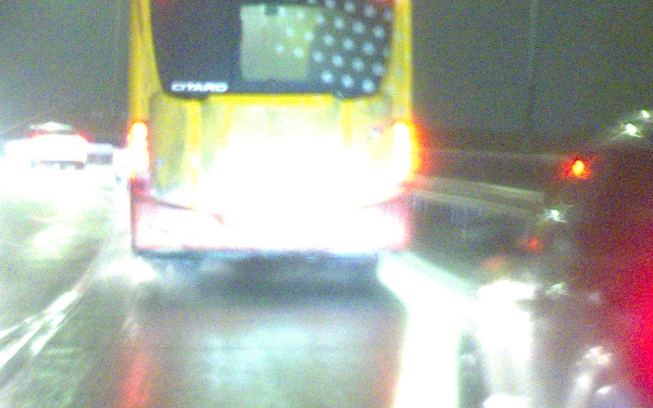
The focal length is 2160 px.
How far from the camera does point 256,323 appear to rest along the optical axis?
1842 cm

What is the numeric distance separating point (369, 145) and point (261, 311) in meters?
1.71

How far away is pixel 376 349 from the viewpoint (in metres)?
18.6

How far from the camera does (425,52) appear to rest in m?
18.6

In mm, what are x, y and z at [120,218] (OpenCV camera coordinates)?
(-1763, 128, 18524)

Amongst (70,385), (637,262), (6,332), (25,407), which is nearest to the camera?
(637,262)

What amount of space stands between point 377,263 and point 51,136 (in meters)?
49.4

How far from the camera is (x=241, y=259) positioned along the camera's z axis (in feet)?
61.0

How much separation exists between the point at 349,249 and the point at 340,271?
208mm

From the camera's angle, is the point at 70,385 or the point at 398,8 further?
the point at 398,8

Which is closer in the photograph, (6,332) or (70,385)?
(70,385)

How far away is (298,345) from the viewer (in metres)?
18.5

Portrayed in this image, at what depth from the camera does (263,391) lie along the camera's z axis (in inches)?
729

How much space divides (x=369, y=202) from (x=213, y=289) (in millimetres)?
1537

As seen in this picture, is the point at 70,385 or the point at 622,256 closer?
the point at 622,256

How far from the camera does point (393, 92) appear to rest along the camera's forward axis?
61.0 feet

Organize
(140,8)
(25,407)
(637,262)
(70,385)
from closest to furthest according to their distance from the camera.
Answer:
(637,262), (25,407), (70,385), (140,8)

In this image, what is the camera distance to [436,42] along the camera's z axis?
1854 cm

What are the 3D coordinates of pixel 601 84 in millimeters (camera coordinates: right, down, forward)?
(5229, -2258, 40878)

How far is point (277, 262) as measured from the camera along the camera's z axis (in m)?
18.6

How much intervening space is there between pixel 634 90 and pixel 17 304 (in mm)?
25155

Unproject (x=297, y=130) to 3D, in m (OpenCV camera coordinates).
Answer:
(-0.25, -0.63, 18.45)

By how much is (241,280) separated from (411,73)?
229 cm
